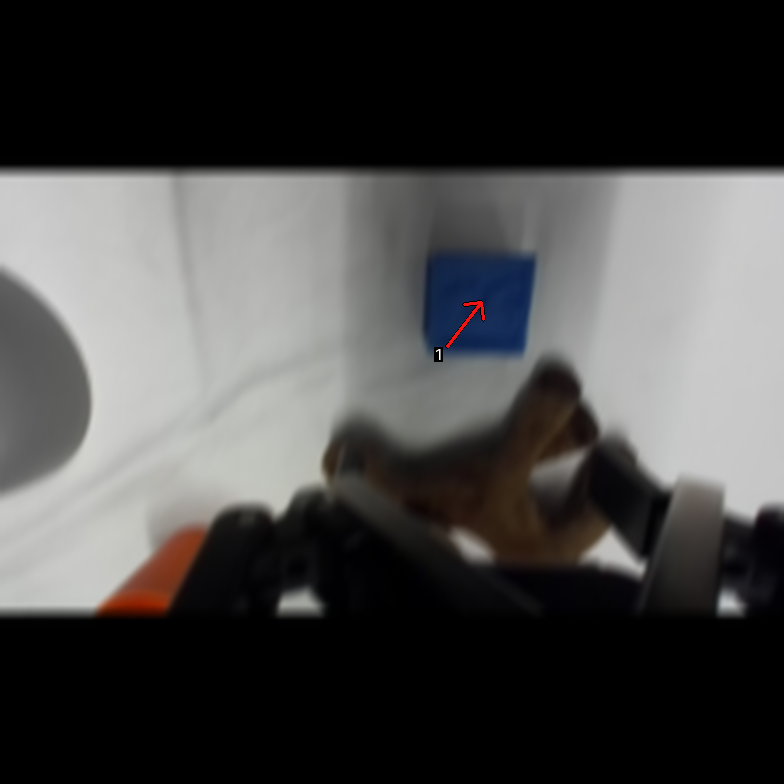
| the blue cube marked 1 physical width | 6 centimetres. |
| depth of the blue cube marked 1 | 24 centimetres. |
